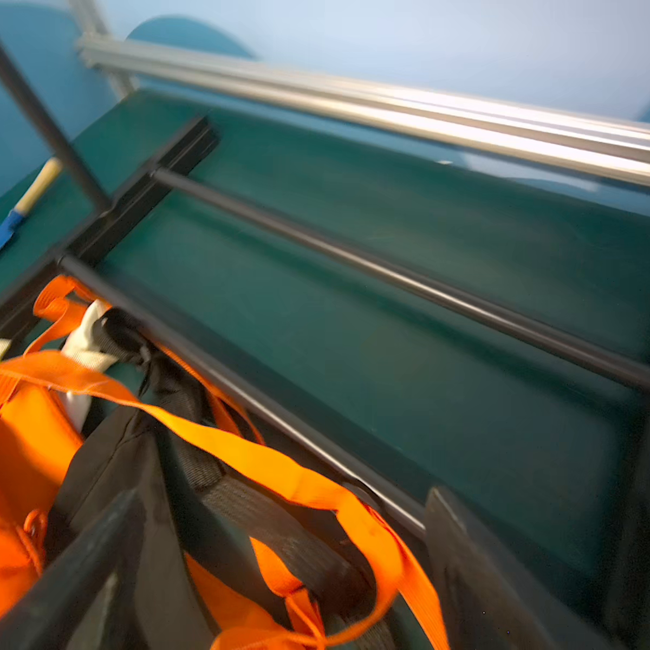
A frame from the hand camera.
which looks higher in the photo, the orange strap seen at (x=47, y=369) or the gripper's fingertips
the orange strap seen at (x=47, y=369)
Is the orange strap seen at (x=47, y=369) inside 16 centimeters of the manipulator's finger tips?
no
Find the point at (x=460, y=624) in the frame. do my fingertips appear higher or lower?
higher
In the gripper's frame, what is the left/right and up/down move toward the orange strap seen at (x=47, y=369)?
18.3 centimeters left; 8.1 centimeters down
